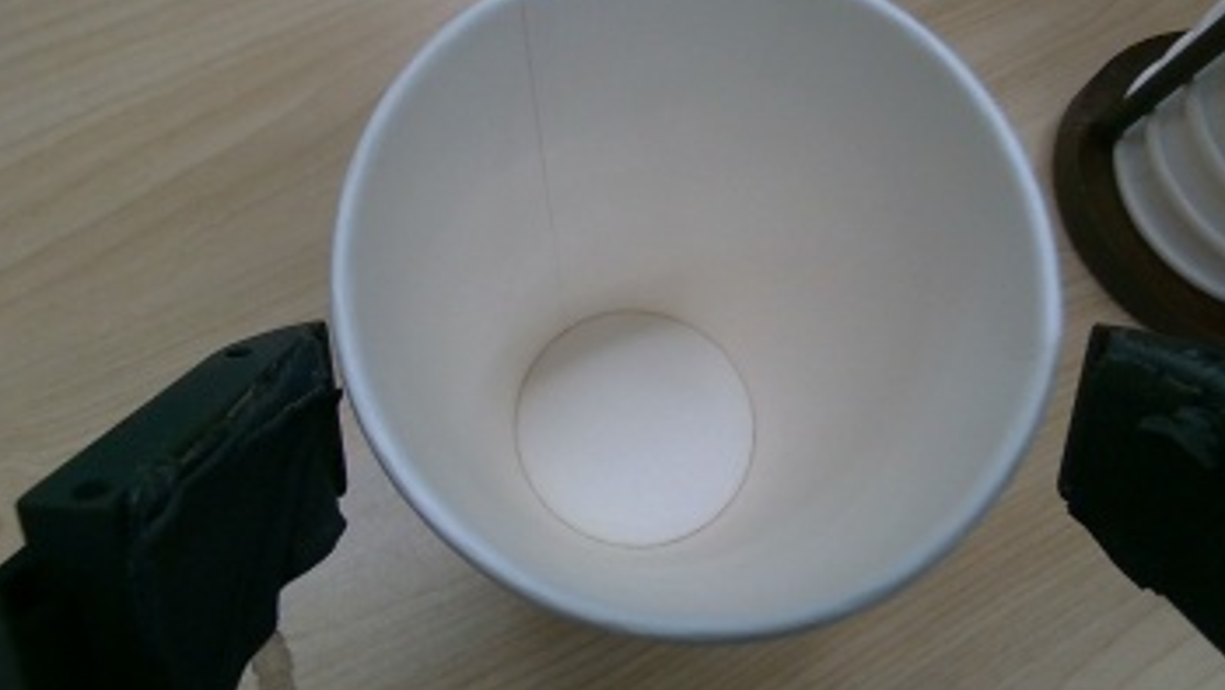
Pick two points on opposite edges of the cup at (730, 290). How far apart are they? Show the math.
Real span ≈ 8.0 cm
Opposite edges: (334, 290), (1058, 290)
Span in the image = 1058 - 334 = 724 px
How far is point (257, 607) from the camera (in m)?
0.07
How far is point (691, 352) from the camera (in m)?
0.20
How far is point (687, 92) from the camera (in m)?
0.12
